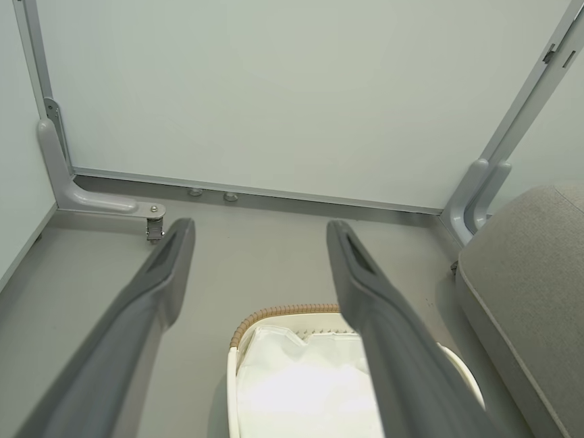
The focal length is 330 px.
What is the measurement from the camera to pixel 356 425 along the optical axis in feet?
1.517

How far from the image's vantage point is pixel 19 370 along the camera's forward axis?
0.436 m

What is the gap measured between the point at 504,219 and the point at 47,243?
34.08 inches

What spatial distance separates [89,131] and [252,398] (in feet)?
1.962

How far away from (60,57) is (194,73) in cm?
24.7

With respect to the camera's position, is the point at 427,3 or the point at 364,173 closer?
the point at 427,3

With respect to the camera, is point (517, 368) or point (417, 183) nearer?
point (517, 368)

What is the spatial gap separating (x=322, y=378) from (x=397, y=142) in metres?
0.523

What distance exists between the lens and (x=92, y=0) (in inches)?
19.59

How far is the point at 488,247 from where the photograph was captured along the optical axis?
620mm

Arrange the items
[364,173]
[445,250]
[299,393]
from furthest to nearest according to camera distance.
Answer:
[445,250] > [364,173] > [299,393]

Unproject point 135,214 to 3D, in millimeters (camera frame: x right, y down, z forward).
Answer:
(-319, -10, 641)

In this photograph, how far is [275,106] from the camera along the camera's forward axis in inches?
26.39

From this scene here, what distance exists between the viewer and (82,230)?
66.3 centimetres

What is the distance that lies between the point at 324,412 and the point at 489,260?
0.386m

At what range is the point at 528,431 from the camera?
0.566m

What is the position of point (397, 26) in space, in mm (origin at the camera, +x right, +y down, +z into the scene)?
(191, -350, 611)

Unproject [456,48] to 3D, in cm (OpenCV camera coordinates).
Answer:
(31.1, -32.6, 65.1)

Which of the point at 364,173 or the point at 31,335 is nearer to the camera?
the point at 31,335

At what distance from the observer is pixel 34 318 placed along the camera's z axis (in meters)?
0.498

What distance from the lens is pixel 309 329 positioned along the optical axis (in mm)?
491

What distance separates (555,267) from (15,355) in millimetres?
810

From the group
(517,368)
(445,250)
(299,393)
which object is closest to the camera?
(299,393)
